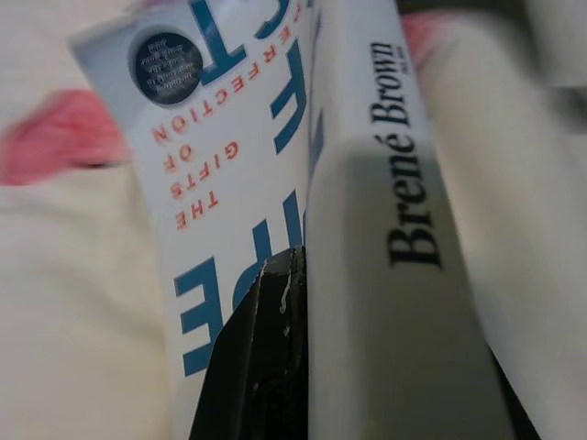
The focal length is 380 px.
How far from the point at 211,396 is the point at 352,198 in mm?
40

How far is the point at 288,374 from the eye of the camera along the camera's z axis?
6.0 centimetres

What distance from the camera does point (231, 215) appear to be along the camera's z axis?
13.2 cm

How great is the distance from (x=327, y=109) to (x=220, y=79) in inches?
2.99

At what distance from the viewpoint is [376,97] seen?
0.071 metres

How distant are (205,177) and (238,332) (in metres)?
0.081

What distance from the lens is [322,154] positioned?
0.071m

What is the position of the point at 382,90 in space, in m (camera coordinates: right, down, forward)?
(0.017, -0.025, 0.072)

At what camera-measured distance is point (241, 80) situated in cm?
13.2

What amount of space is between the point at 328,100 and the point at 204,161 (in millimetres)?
72

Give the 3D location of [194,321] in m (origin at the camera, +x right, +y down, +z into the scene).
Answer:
(-0.035, 0.036, 0.133)

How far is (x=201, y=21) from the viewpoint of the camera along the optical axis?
0.455 ft

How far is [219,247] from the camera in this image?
12.9 cm

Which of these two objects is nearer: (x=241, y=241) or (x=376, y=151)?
(x=376, y=151)

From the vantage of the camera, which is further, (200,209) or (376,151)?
(200,209)

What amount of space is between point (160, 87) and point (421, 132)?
0.114 meters

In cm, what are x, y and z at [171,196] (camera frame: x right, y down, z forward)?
(-4.7, -0.9, 14.4)

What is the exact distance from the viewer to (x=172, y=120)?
142 mm

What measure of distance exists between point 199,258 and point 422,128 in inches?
3.67

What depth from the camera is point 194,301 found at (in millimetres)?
135
